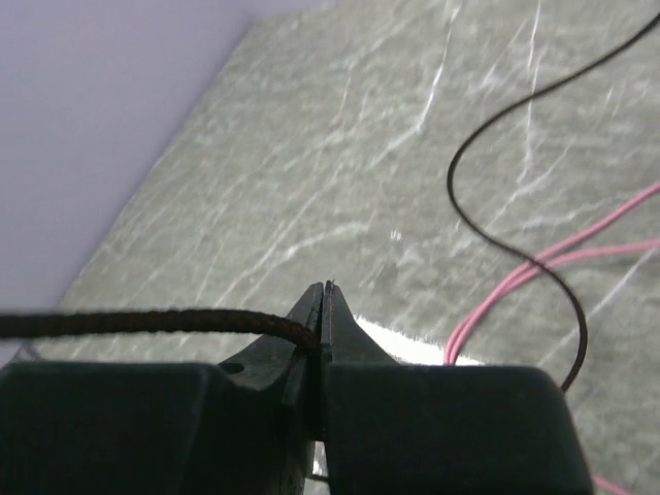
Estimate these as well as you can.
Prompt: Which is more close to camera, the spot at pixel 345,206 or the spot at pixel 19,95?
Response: The spot at pixel 345,206.

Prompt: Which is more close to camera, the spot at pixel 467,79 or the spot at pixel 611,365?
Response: The spot at pixel 611,365.

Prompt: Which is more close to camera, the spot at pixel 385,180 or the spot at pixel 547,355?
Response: The spot at pixel 547,355.

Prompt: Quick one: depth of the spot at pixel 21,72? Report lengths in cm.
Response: Approx. 55.0 cm.

